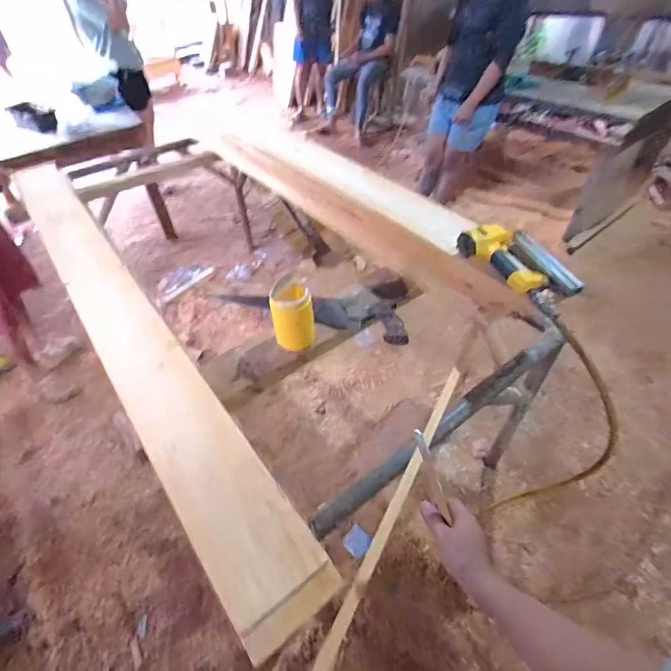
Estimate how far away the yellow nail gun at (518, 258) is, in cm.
89.8
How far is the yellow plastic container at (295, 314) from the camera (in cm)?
95.9
